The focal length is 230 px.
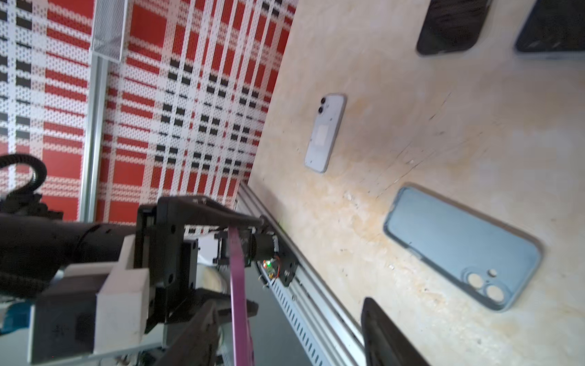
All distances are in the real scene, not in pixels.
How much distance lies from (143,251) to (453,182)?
33.3cm

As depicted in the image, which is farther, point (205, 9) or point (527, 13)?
point (205, 9)

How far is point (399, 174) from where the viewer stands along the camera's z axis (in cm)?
33.9

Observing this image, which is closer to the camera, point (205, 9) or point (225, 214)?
point (225, 214)

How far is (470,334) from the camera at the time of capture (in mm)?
251

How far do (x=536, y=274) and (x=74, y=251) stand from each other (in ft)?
1.347

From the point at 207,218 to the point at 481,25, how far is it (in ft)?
1.184

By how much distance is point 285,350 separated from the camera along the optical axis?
0.494 m

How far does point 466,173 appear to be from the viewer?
0.893 feet

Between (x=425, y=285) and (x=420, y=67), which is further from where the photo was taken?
(x=420, y=67)

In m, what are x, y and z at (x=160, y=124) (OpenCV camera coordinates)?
(-0.373, -0.154, 0.639)

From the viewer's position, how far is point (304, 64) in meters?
0.577

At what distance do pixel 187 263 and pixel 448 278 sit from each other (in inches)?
11.52

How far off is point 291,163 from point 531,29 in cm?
42.3

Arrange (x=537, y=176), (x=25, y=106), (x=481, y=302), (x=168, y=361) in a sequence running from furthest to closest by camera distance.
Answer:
1. (x=25, y=106)
2. (x=481, y=302)
3. (x=537, y=176)
4. (x=168, y=361)

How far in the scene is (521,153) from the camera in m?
0.237

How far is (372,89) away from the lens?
39.8 cm

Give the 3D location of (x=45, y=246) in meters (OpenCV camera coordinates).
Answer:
(-0.185, 0.045, 0.167)

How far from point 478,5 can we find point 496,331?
33.6 centimetres

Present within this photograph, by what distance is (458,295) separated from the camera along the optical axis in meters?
0.265

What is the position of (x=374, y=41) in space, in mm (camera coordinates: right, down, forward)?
(141, -229, 404)

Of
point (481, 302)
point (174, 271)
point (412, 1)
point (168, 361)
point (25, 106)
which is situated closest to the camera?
point (168, 361)

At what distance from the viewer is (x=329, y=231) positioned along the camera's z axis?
0.439 m
